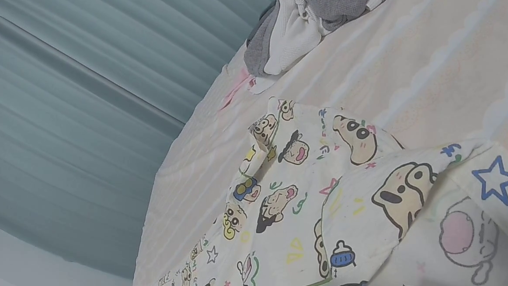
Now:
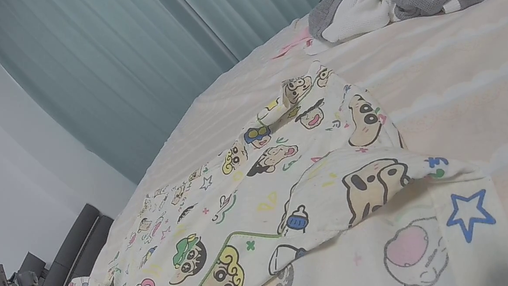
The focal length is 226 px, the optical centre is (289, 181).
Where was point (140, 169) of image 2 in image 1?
[128, 262]
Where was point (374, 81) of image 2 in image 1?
[340, 96]
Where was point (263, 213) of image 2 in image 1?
[295, 263]
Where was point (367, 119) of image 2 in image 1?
[360, 135]
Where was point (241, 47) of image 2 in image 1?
[182, 109]
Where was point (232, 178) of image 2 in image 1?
[240, 240]
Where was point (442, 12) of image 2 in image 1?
[367, 10]
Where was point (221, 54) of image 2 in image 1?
[165, 123]
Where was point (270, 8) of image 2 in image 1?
[195, 62]
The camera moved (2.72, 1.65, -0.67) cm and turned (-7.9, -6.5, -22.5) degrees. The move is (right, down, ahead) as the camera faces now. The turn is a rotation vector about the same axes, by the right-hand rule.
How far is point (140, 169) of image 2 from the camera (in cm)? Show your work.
In image 1: (128, 262)
Lens distortion: too large to triangulate
Depth by eye ≈ 197.8 cm
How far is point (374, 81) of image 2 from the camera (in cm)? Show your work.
In image 1: (340, 96)
Lens distortion: too large to triangulate
Depth by eye ≈ 22.2 cm
